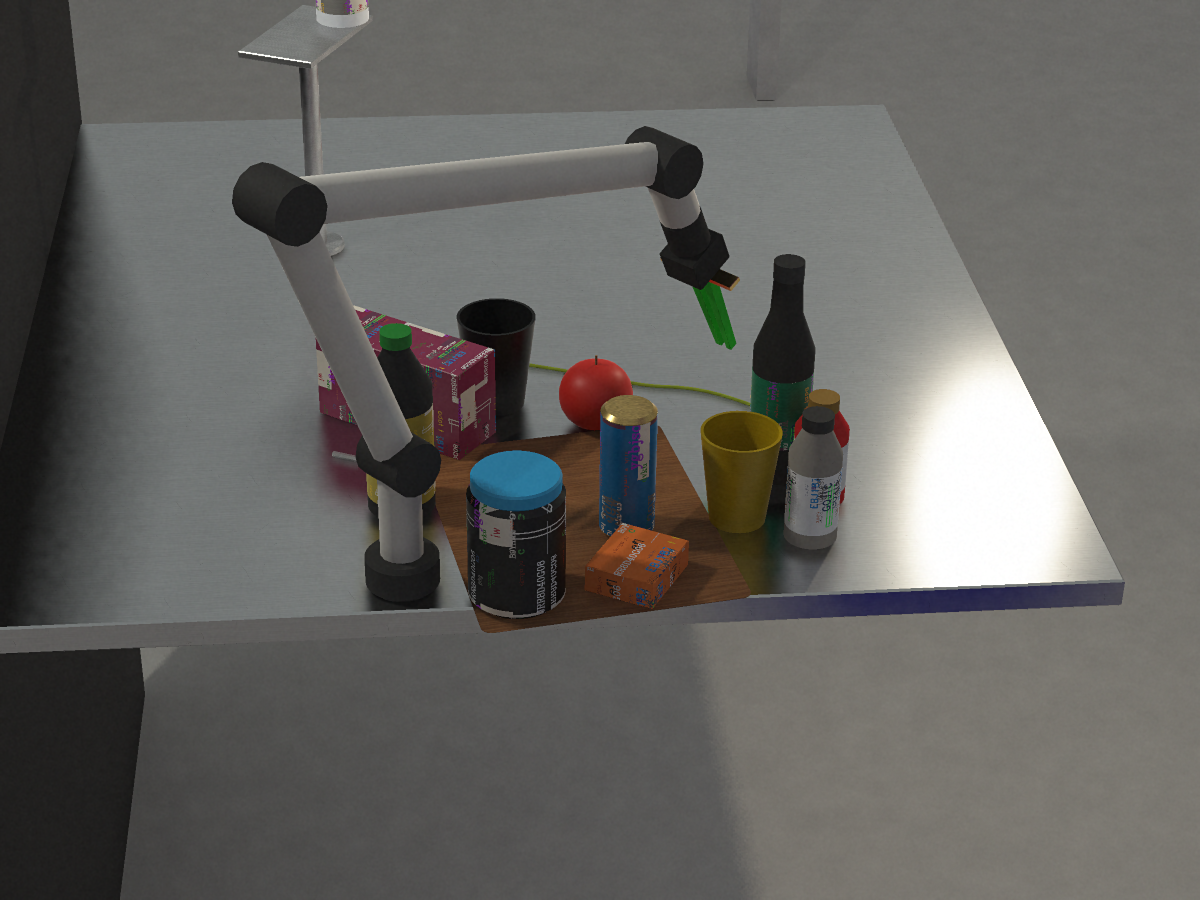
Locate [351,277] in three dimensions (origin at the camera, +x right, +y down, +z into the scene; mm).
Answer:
(-285, -198, 2664)

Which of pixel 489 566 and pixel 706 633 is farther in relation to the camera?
pixel 706 633

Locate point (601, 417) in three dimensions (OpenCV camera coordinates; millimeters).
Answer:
(1, -30, 2148)

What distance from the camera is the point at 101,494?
2.26 m

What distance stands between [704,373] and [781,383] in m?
0.26

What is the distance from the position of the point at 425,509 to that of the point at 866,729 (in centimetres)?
141.3

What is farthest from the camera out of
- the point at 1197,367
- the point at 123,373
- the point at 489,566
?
the point at 1197,367

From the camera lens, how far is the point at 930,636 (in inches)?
144.86

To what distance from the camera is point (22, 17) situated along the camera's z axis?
257.3 cm

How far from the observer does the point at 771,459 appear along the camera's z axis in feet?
7.14

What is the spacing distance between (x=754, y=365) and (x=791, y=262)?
0.11 metres

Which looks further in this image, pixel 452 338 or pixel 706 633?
pixel 706 633

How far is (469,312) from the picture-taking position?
2394 mm

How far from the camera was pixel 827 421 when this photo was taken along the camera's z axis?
7.004 feet

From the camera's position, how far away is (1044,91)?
561.8 cm

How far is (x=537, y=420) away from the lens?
239.2 cm

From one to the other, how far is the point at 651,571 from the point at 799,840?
125.1 cm
